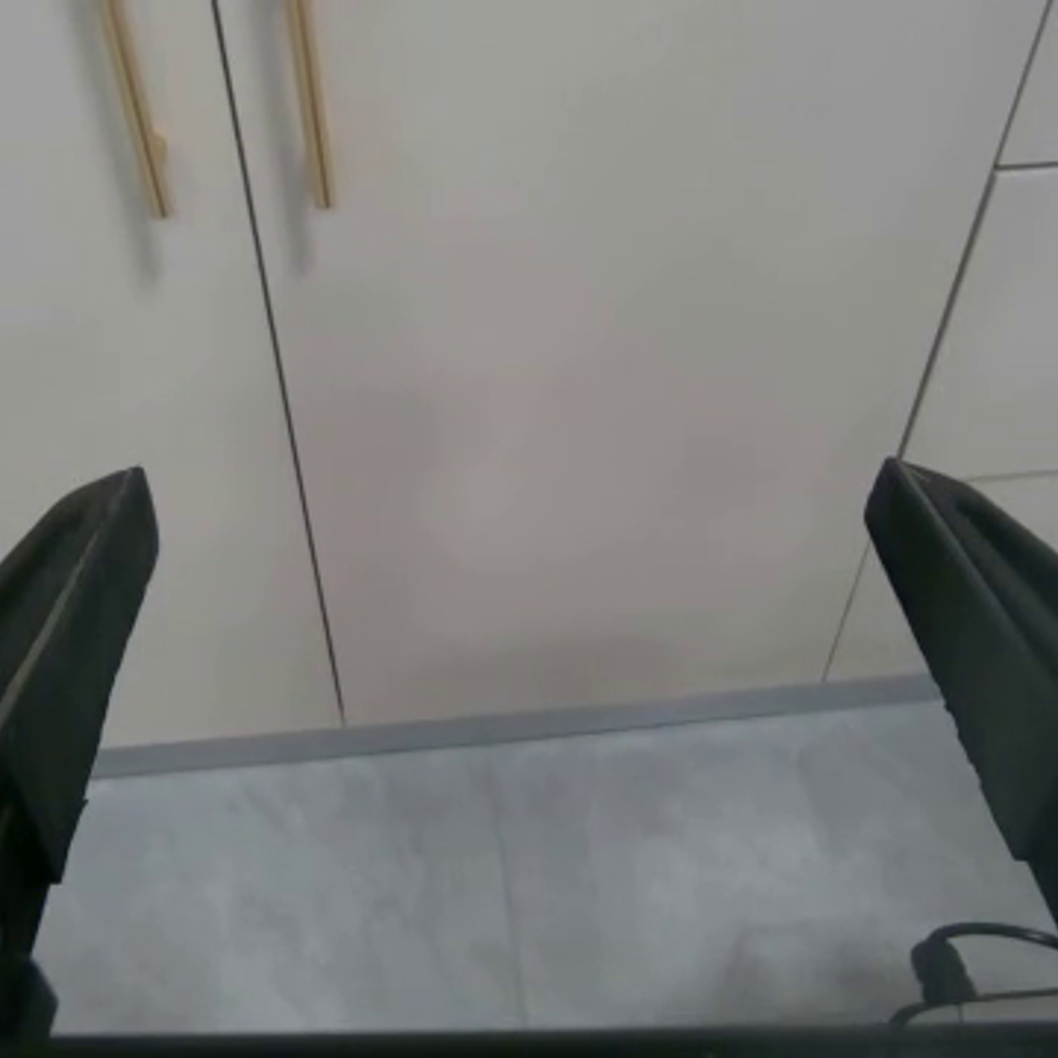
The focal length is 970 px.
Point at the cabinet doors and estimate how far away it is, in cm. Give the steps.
Position in the image: (571, 324)
Edge pixels: (286, 361), (921, 361)
Apparent size = 921 − 286 = 635 px
Actual size ≈ 38.8 cm
Depth = focal length × actual size / apparent size = 970 × 38.8 / 635 = 59.3 cm
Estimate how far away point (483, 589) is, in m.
0.688
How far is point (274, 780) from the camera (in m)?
0.857
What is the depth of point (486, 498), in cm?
63.3
